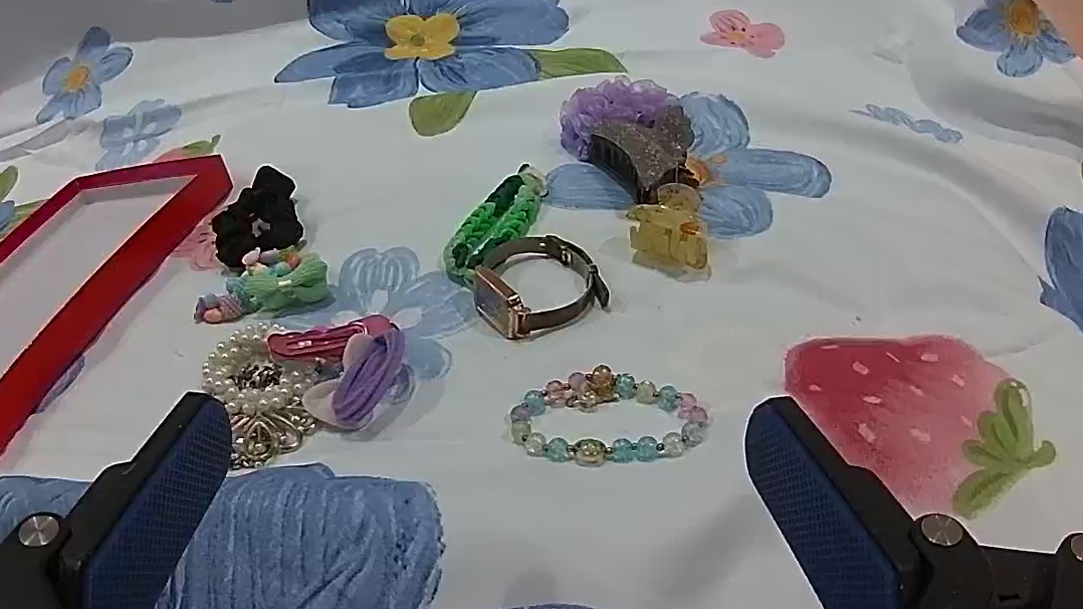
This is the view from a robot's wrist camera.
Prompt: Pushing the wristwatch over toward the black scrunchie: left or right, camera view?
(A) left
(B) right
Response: A

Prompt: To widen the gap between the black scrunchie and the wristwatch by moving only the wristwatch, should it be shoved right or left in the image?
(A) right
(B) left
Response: A

